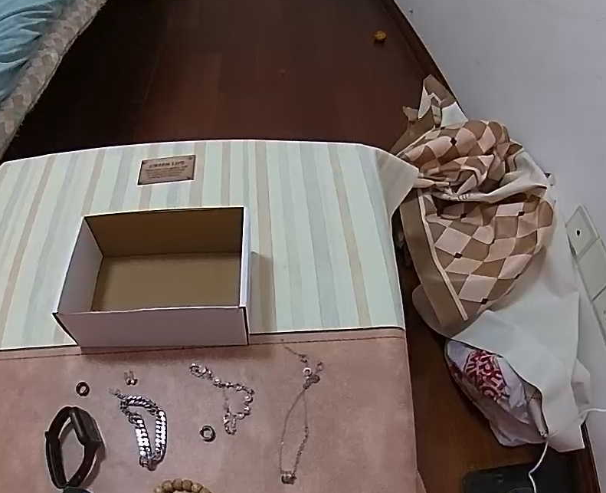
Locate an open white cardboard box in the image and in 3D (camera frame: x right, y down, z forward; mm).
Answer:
[157,327], at (-132, 70, 411)

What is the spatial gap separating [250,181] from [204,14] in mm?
1739

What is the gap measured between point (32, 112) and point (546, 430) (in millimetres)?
1795

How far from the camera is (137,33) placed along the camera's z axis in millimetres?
1853

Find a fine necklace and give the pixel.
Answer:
(299, 419)

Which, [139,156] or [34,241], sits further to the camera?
[139,156]

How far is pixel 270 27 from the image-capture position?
6.121ft

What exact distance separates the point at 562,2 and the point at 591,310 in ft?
2.10

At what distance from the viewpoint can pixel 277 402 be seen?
0.41m

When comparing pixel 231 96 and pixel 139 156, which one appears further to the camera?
pixel 231 96

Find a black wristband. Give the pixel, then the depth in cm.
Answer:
[73,442], 37.9 cm

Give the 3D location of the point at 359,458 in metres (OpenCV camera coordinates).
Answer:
(0.051, 0.185, 0.385)

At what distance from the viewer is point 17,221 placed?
553 millimetres

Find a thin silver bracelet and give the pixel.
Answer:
(230, 396)

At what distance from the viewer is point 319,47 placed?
174.8 centimetres

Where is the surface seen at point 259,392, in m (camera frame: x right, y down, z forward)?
(-0.041, 0.134, 0.422)

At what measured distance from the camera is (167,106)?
4.819ft

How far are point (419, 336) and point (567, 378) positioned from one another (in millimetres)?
338

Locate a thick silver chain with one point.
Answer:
[147, 430]

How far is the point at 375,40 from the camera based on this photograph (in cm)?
180.6

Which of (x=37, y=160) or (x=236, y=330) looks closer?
(x=236, y=330)

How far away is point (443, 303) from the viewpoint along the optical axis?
0.85 m
